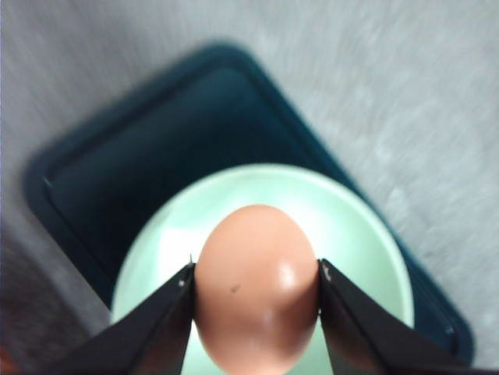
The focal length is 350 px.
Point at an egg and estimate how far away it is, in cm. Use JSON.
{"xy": [257, 269], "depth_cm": 10.8}
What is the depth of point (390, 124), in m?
0.252
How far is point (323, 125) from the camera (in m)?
0.244
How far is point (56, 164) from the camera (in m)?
0.211
